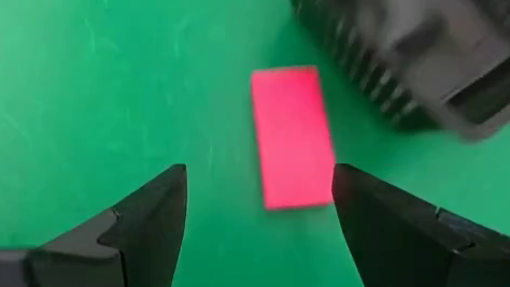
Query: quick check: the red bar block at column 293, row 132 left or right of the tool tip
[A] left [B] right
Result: [B]
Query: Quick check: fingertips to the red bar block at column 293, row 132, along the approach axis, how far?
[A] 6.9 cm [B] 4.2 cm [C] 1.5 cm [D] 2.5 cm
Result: [B]
